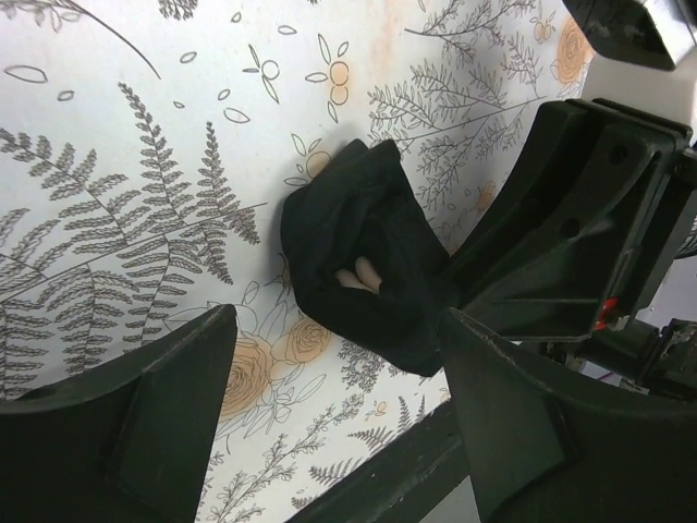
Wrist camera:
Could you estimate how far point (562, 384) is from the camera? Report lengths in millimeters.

81 mm

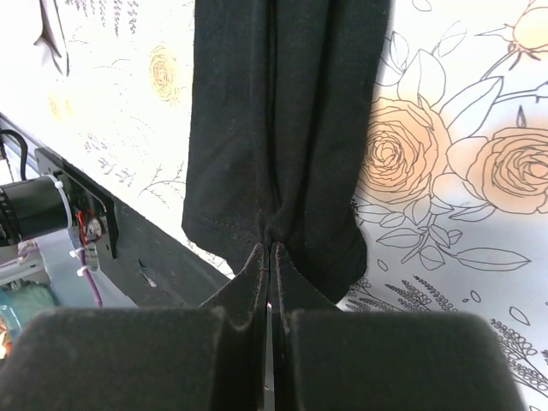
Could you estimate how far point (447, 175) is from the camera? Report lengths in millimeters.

112 mm

